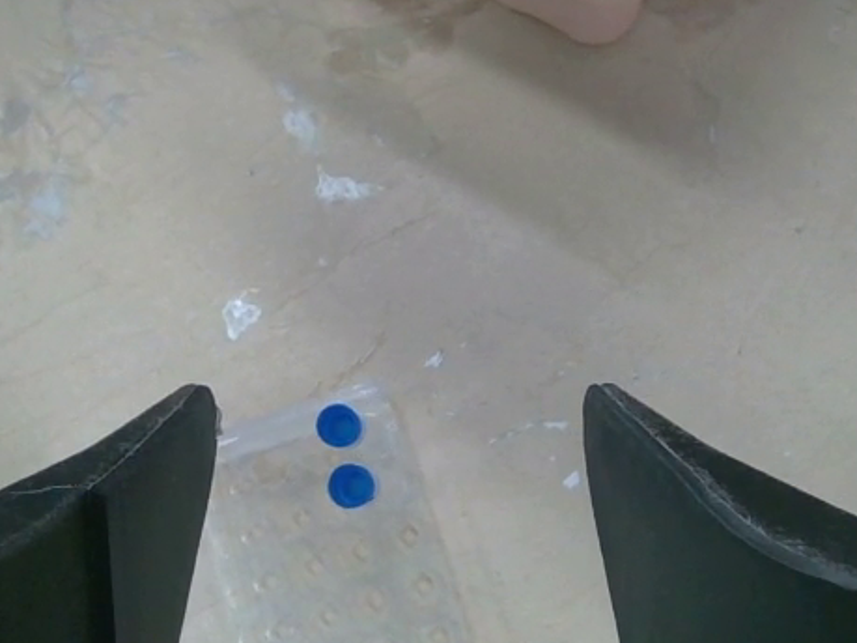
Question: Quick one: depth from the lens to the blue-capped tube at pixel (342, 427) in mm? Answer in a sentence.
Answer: Measured from the camera, the blue-capped tube at pixel (342, 427) is 242 millimeters away.

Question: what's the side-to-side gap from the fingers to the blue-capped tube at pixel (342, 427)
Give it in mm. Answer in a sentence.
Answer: I need to move sideways to line up with the blue-capped tube at pixel (342, 427), and the move is 18 millimeters left.

